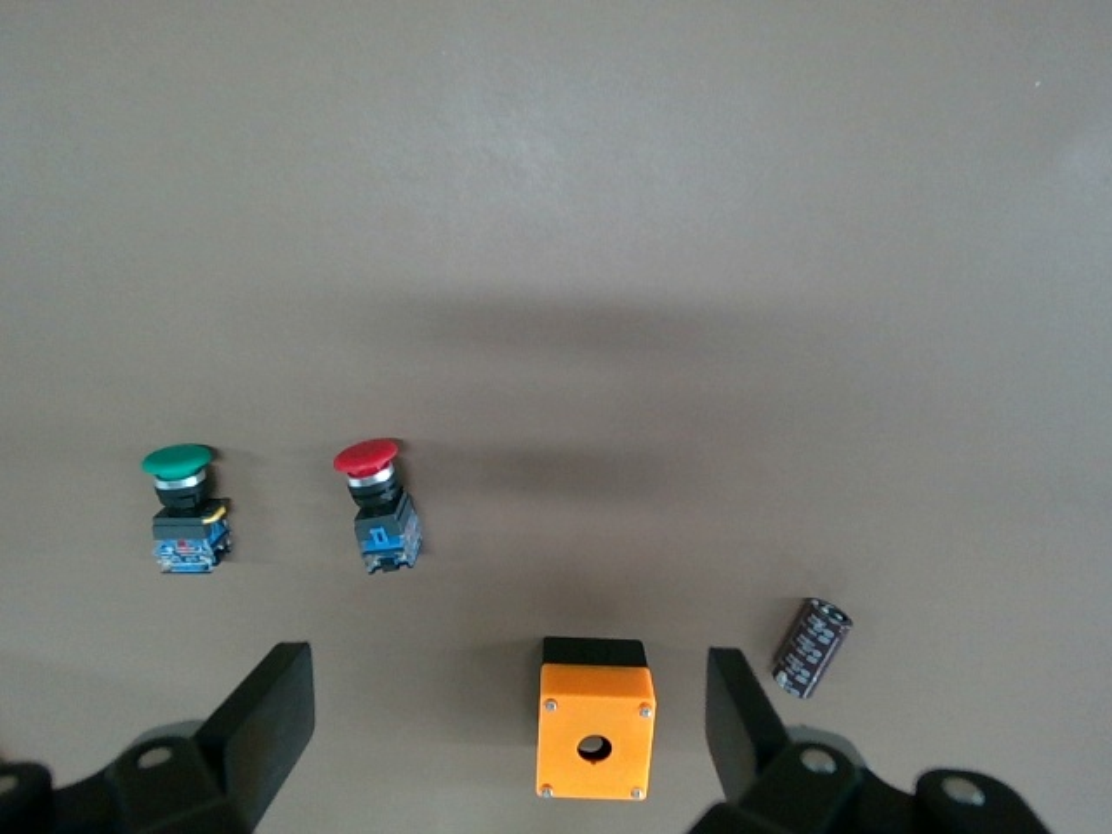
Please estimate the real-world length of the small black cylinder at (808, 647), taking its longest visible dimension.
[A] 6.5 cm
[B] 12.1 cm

[A] 6.5 cm

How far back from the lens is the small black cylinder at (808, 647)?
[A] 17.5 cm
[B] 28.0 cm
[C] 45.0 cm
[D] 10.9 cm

[C] 45.0 cm

